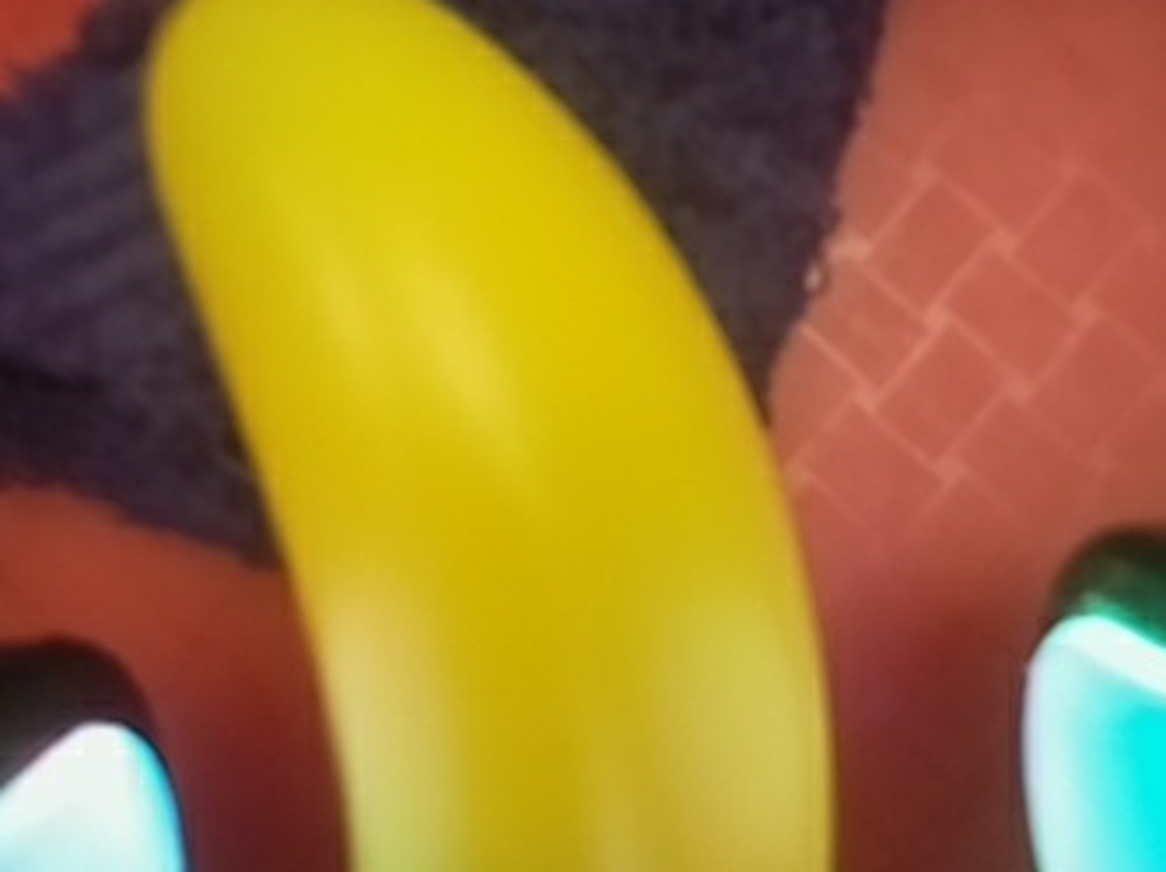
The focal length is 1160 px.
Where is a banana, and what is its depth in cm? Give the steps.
Pixel: (516, 562)
Edges: (291, 581), (779, 489)
Apparent span = sqrt((779 - 291)^2 + (581 - 489)^2) = 497 px
Actual span: about 2.5 cm
Distance from the camera = focal length * actual span / apparent span = 1160 * 2.5 / 497 = 5.8 cm
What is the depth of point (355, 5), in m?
0.06
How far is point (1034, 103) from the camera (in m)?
0.09
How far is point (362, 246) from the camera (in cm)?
5.6
